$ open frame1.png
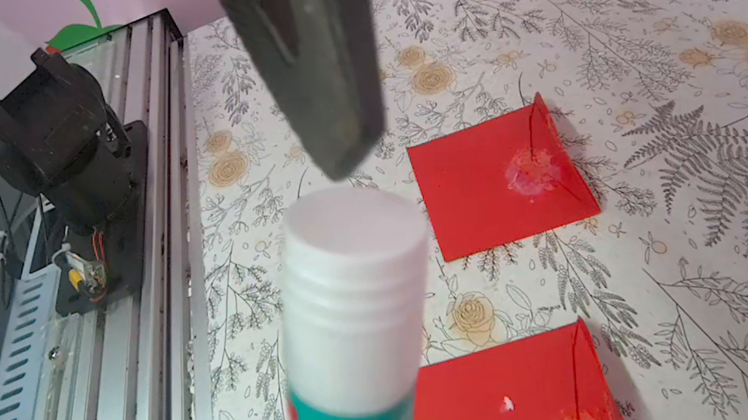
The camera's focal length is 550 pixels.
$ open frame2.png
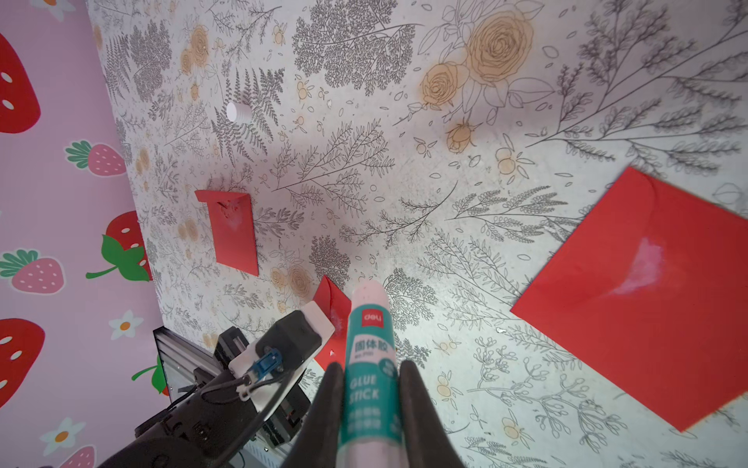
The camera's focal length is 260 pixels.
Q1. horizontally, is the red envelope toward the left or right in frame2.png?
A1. right

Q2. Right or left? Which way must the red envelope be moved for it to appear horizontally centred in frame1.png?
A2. left

